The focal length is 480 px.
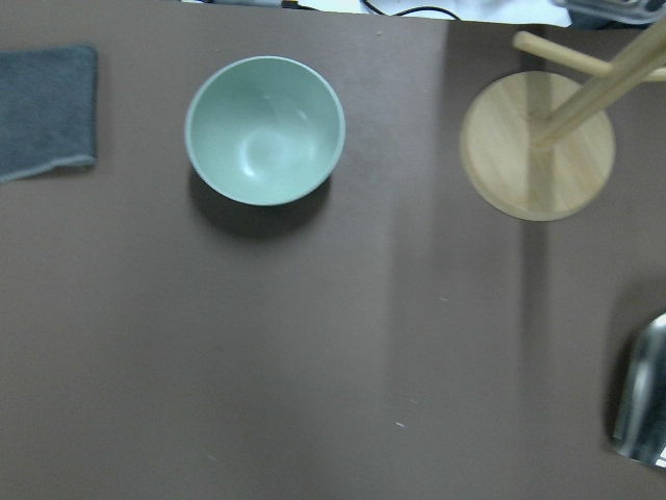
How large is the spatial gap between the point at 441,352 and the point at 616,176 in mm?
242

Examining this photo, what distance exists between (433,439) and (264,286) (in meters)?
0.201

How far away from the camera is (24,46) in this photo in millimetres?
480

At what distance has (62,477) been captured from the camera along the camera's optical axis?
414 mm

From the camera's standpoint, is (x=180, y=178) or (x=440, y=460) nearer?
(x=440, y=460)

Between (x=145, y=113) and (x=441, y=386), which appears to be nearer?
(x=441, y=386)

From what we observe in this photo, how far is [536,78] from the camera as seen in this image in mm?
477

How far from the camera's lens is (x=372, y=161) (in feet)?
1.520

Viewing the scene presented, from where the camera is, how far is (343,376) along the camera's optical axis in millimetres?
430

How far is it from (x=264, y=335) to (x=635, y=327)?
339mm

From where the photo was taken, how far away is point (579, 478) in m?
0.418

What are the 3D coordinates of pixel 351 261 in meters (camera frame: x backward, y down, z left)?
(-0.447, 0.013, -0.016)

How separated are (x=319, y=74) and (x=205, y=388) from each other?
31.8 cm

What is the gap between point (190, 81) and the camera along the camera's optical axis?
475 millimetres

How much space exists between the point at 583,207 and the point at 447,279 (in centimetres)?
14.9

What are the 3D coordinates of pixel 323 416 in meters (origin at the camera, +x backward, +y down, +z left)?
(-0.425, 0.148, 0.010)

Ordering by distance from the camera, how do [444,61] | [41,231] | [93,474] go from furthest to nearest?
[444,61], [41,231], [93,474]

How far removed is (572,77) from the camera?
0.482 m

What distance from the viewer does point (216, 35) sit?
48.3 centimetres

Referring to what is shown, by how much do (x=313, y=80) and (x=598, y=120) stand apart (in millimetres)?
281

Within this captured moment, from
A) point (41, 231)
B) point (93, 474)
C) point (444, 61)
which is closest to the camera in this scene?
point (93, 474)

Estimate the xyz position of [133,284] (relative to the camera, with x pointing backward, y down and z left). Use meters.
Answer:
(-0.443, 0.033, 0.184)

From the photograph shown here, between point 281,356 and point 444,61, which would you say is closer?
point 281,356
